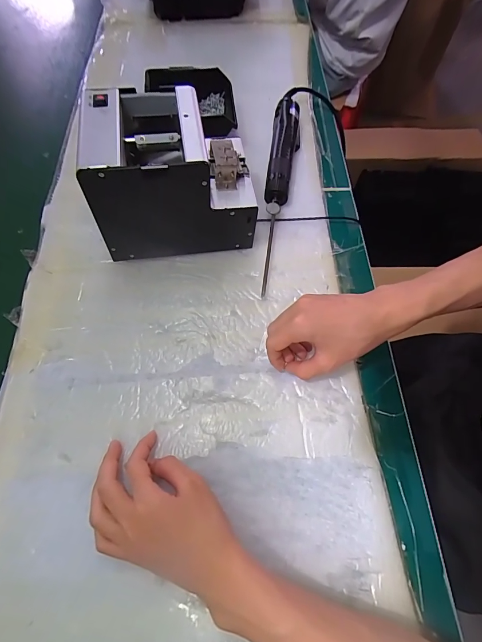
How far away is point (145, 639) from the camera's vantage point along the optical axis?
280 millimetres

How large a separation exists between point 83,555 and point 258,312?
0.29m

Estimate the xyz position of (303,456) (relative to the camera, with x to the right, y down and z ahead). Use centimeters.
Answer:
(6.1, 13.5, 34.3)

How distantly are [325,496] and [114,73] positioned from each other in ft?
2.59

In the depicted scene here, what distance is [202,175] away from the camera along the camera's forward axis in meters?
0.34

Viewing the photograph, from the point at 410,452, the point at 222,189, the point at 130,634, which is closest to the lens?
the point at 130,634

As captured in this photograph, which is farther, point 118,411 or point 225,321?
point 225,321

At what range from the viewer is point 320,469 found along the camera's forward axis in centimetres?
34.1

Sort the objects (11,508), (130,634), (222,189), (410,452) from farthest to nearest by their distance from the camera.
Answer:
(222,189) > (410,452) > (11,508) > (130,634)

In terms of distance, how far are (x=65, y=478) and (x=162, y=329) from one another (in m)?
0.17

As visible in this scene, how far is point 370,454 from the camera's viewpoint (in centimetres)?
34.6

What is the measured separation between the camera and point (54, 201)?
0.47 metres

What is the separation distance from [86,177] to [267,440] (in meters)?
0.31

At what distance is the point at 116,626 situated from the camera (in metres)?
0.28

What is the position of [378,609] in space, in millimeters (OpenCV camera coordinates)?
(114, 241, 293)

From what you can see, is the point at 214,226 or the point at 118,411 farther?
the point at 214,226

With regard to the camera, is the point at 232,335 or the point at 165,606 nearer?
the point at 165,606

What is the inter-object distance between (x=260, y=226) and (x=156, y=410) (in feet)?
0.91

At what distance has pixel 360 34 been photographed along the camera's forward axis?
2.966 feet

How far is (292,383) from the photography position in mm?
376

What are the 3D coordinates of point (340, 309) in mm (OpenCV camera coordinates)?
(93, -11, 322)

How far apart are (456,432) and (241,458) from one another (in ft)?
0.72

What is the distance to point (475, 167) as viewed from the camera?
102.6 centimetres
